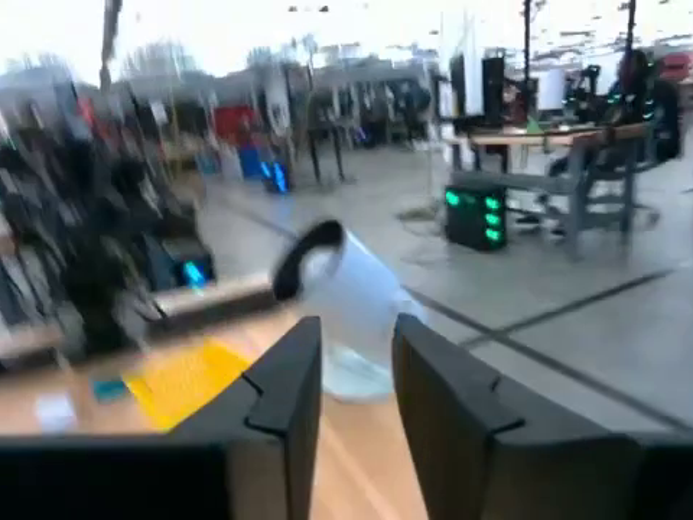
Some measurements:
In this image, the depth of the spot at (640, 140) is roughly 10.2 feet.
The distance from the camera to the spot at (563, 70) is 10.7 feet.
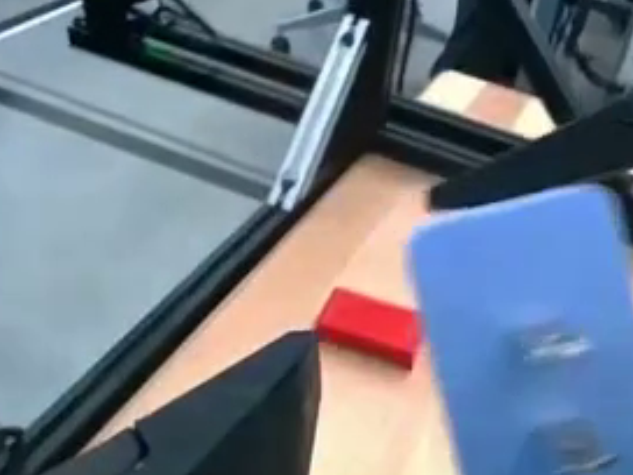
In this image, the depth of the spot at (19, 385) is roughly 4.8 feet.
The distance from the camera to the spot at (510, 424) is 0.3 feet.
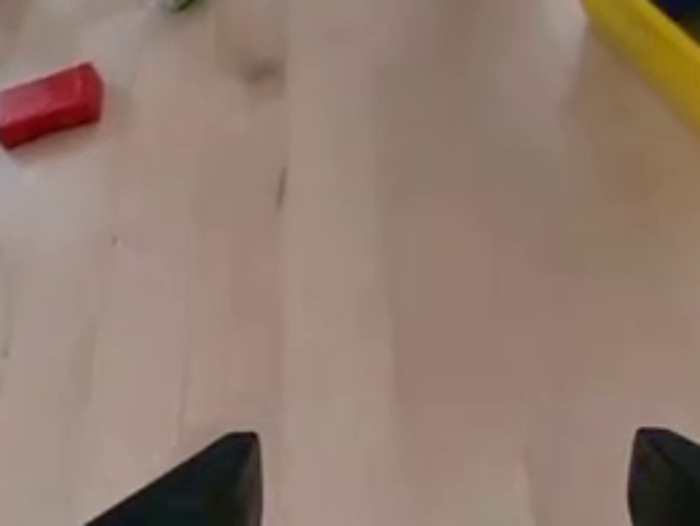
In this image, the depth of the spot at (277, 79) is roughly 1.6 feet.
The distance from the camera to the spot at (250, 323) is 1.3 feet.
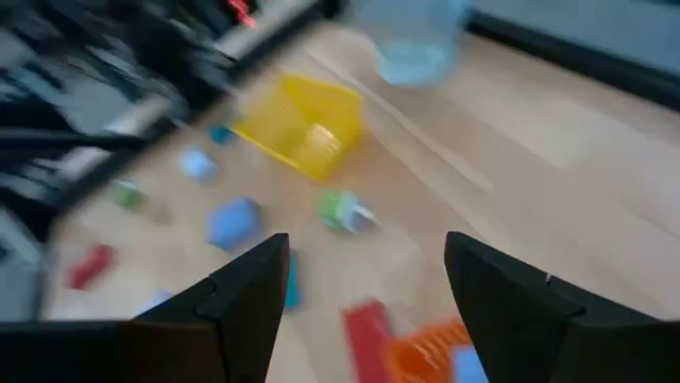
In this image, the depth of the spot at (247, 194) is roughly 1.5 feet.
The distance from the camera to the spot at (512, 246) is 0.9 feet.
